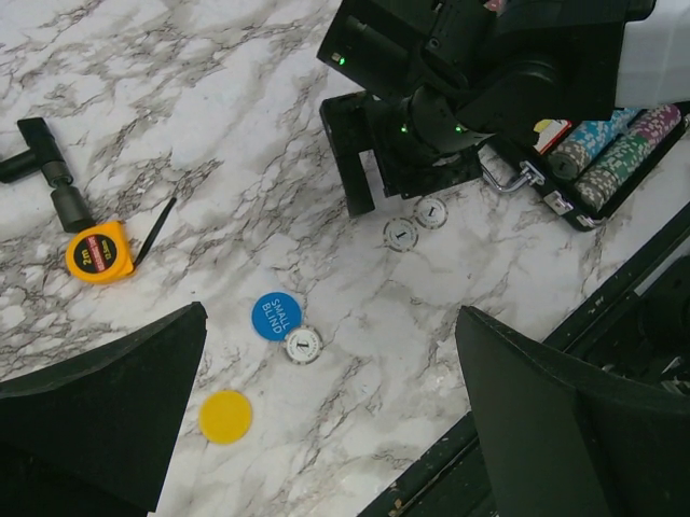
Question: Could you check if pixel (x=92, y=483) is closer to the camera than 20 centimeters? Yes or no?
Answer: Yes

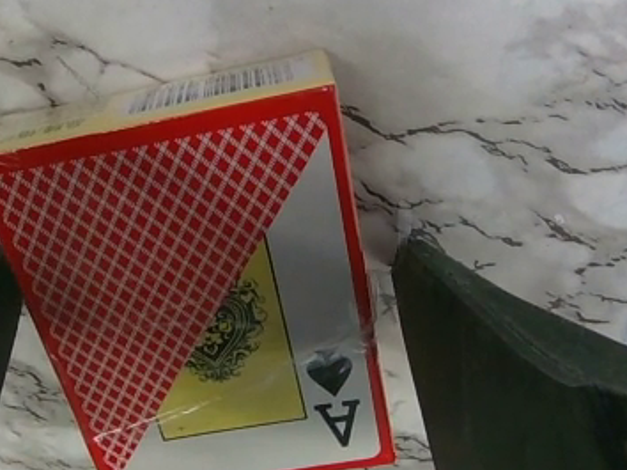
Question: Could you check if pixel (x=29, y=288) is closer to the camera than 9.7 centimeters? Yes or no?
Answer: No

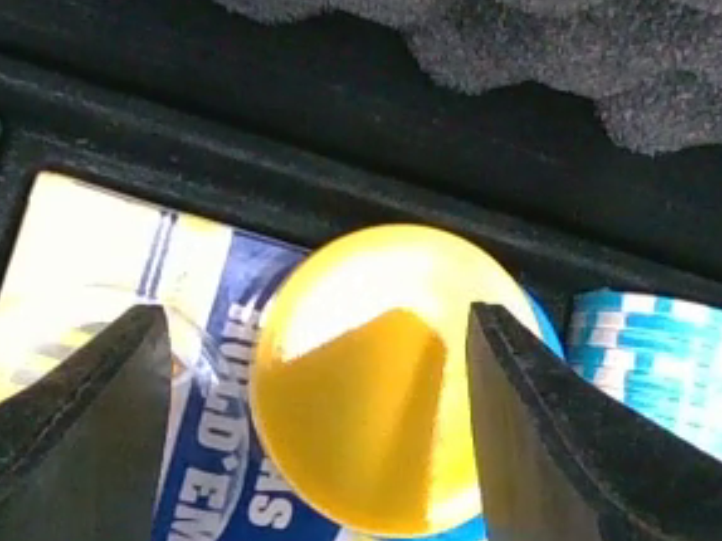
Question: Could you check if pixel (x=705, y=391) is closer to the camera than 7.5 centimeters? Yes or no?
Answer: No

